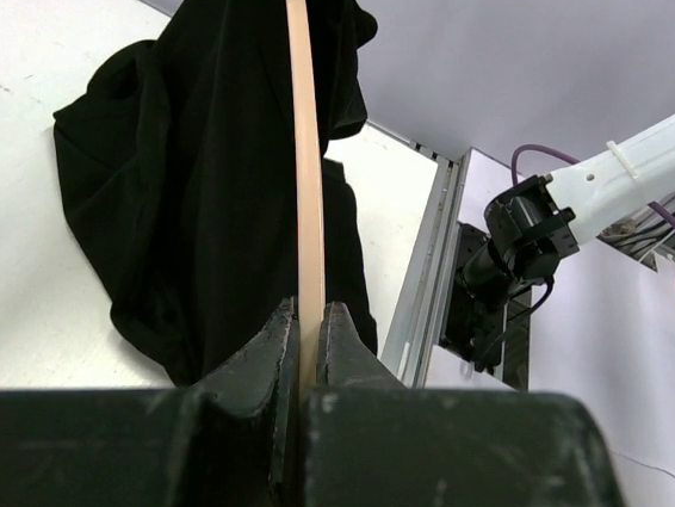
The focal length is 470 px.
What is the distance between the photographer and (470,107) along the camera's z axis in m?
0.71

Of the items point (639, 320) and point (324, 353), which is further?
point (639, 320)

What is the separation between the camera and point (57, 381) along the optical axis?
0.33 m

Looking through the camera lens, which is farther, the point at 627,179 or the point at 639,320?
the point at 639,320

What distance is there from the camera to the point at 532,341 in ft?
1.81

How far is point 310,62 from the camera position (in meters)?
0.15

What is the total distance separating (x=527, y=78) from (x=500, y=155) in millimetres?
128

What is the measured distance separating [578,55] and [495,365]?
432 mm

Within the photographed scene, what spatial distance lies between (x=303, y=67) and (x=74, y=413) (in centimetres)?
13.9

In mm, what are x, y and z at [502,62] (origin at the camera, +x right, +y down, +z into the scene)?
(232, -267, 657)

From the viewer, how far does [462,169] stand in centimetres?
72.7

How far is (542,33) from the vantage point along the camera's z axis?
24.40 inches

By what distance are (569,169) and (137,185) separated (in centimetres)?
39.6

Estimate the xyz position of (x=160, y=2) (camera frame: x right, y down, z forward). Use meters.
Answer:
(-0.276, -0.391, 0.726)

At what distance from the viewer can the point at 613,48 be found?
0.61 metres

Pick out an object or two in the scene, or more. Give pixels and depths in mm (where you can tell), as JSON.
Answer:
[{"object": "shirt", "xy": [189, 172]}, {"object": "bar", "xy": [308, 148], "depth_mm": 143}]

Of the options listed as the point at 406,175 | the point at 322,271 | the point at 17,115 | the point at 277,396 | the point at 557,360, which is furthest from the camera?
the point at 406,175

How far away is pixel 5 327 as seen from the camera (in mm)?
340
